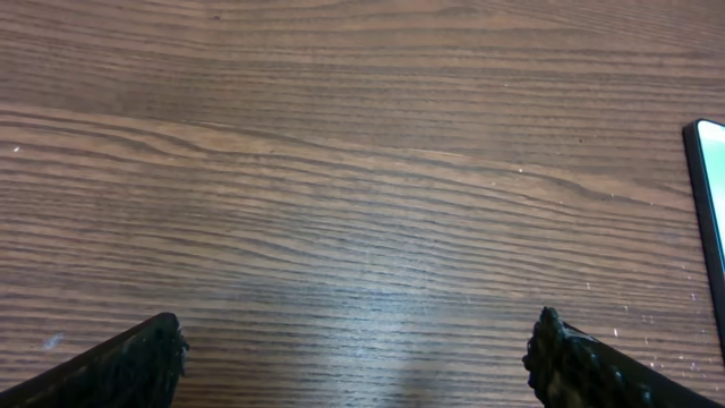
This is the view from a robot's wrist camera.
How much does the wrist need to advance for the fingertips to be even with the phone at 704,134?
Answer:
14.8 centimeters
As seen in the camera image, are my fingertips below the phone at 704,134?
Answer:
Yes
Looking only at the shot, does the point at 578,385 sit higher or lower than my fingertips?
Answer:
Lower
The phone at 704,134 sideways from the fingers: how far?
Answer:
Right 20.7 centimeters
